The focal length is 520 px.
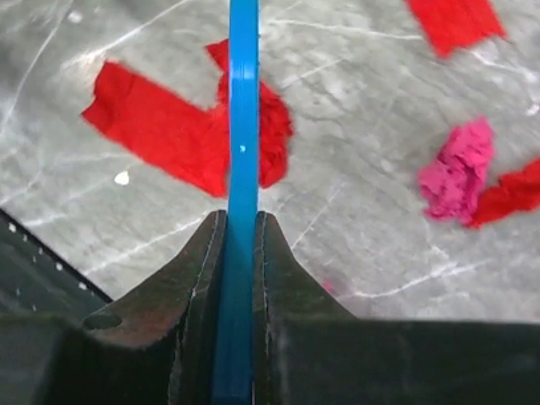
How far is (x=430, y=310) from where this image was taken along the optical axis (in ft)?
1.18

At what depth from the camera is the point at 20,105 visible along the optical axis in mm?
333

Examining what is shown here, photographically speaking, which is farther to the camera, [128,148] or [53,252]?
[53,252]

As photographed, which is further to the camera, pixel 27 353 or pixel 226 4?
pixel 226 4

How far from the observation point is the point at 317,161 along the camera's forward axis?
335mm

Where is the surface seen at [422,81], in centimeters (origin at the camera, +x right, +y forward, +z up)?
(9.4, 31.9, 7.5)

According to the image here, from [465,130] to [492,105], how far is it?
0.082ft

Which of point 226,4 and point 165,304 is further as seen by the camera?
point 226,4

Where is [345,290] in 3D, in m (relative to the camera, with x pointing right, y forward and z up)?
(0.051, 0.358, -0.058)

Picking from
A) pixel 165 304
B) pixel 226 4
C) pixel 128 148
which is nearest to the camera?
pixel 165 304

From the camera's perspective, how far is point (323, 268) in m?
0.35

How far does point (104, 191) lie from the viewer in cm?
34.7

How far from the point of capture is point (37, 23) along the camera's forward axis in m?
0.32

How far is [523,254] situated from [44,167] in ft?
1.05

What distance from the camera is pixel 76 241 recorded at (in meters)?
0.36

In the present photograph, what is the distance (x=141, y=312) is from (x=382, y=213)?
0.920 ft

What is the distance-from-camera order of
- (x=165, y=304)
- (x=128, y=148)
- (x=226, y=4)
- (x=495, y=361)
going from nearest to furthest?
(x=495, y=361) → (x=165, y=304) → (x=226, y=4) → (x=128, y=148)

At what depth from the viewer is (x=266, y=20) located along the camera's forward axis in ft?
1.03

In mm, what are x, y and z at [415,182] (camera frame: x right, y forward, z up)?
(93, 336, 13)

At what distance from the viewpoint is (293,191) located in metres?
0.34

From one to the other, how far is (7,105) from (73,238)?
98mm

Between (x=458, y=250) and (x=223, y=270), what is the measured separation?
0.27 m

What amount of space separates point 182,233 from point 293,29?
151mm
